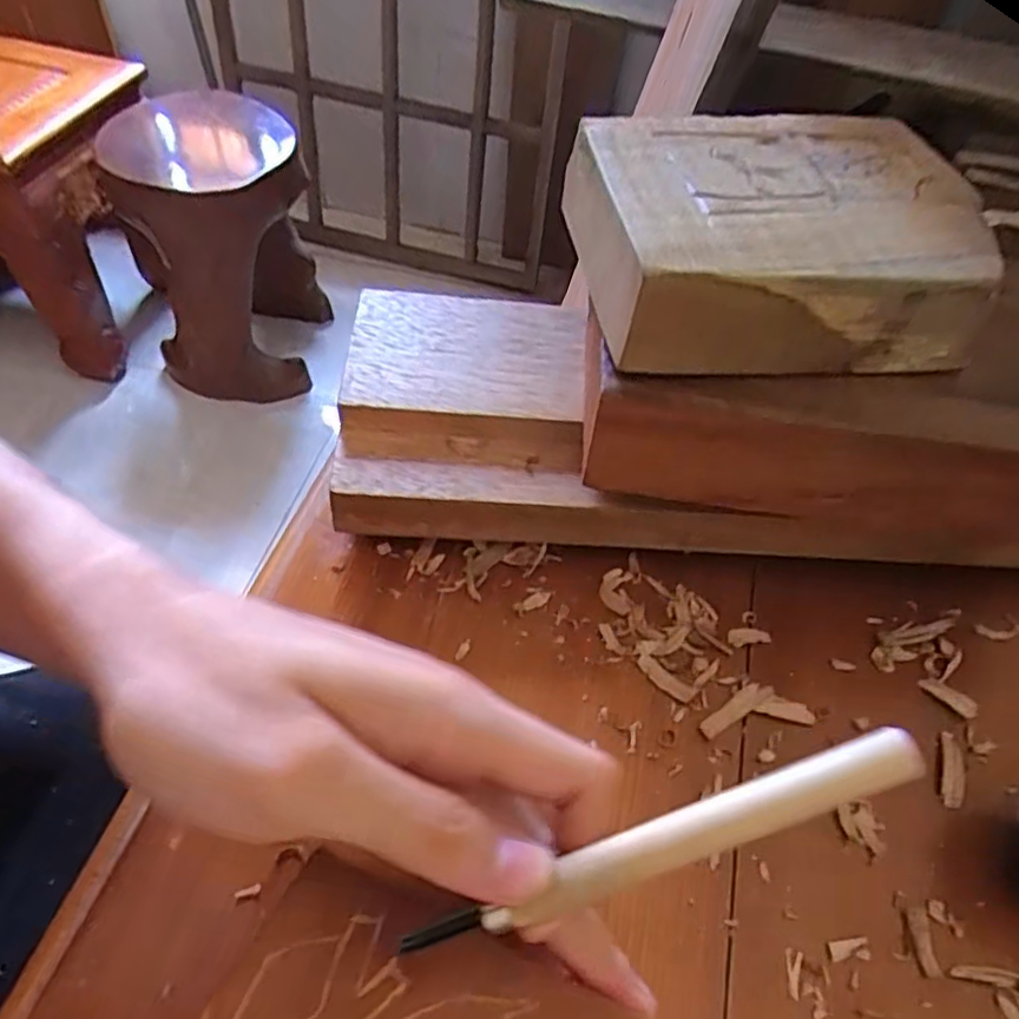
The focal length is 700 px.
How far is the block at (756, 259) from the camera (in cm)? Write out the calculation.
Endpoints: (572, 244), (998, 244)
Real size ~ 16.0 cm
Size in pixels = 998 - 572 = 426 px
Distance = focal length * real size / size in pixels = 700 * 16.0 / 426 = 26.3 cm
